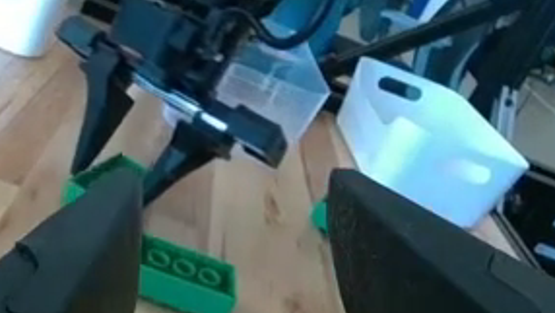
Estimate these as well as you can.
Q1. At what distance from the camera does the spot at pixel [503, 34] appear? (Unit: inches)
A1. about 31.1 in

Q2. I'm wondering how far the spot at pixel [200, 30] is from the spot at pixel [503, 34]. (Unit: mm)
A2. about 524 mm

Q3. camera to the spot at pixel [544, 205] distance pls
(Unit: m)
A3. about 0.879 m

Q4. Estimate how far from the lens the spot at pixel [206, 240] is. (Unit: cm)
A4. about 44.3 cm

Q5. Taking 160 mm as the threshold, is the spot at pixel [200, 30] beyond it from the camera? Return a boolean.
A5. true

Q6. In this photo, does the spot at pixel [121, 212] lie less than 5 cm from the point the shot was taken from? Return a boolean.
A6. false

